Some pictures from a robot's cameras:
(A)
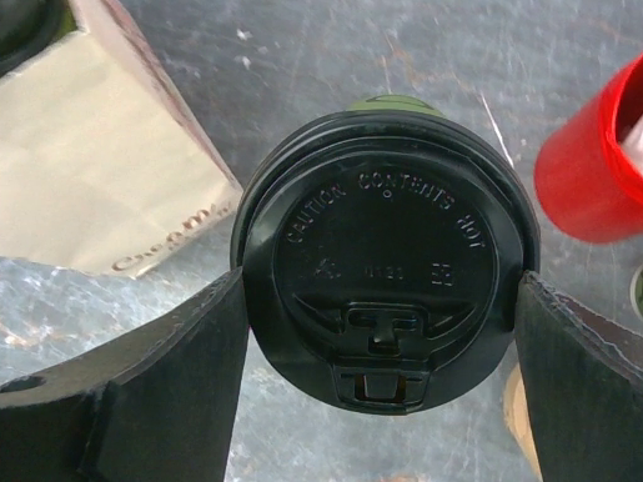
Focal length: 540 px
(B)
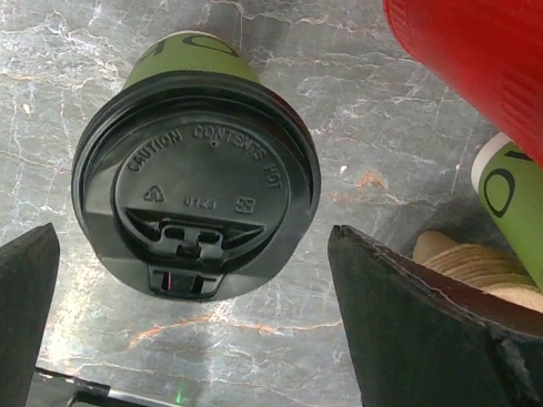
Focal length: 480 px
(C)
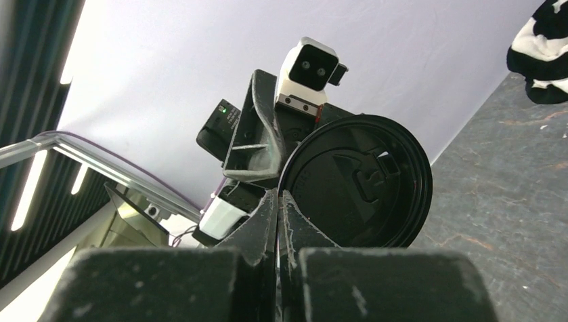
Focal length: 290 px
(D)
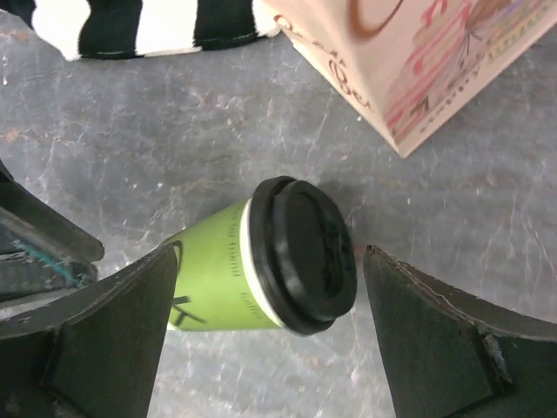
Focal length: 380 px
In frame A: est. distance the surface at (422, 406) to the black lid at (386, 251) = 0.051 m
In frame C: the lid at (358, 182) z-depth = 0.172 m
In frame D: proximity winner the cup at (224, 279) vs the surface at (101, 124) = the cup at (224, 279)
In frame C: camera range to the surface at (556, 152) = 0.479 m
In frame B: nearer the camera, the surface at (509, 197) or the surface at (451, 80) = the surface at (451, 80)
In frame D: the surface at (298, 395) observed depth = 0.264 m
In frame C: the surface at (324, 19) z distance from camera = 0.716 m
